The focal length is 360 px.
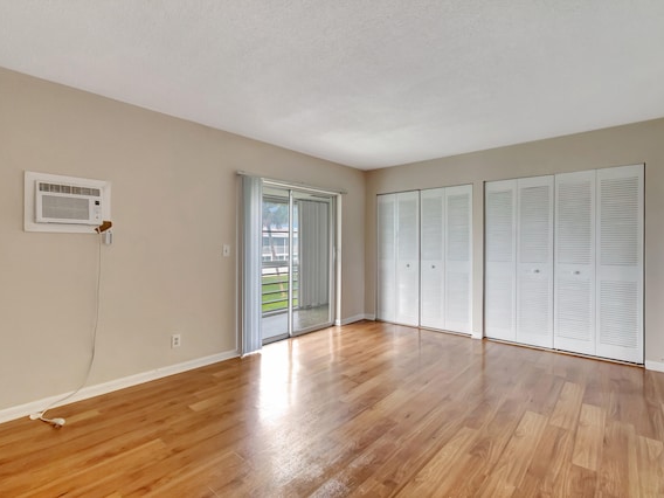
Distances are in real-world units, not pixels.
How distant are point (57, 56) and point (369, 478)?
323 cm

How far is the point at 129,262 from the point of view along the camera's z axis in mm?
3128

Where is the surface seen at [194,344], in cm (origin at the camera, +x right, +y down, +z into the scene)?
(-139, 96, 363)

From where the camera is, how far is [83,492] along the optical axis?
5.87 feet

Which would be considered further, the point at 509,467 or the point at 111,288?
the point at 111,288

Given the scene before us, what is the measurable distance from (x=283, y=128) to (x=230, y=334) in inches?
90.3

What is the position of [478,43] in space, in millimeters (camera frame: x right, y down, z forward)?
(884, -1237, 2174)

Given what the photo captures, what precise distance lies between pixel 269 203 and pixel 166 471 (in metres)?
3.17

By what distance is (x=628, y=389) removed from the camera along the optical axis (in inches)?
122

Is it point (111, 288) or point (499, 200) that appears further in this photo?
point (499, 200)

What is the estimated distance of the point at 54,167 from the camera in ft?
8.94

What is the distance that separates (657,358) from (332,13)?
4287mm

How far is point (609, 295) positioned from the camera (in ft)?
12.5

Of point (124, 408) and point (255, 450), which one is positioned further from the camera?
point (124, 408)

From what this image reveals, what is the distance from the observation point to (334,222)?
5508 millimetres

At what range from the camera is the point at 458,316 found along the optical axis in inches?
195

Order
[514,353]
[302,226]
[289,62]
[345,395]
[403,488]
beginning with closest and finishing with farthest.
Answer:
[403,488], [289,62], [345,395], [514,353], [302,226]

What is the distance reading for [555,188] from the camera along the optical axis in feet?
13.5

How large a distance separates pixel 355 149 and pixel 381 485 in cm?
368

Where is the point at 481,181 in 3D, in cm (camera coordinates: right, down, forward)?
(193, -87, 468)

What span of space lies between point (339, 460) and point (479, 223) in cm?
358

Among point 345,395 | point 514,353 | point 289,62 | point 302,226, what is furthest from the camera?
point 302,226

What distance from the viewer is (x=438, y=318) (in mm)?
5151
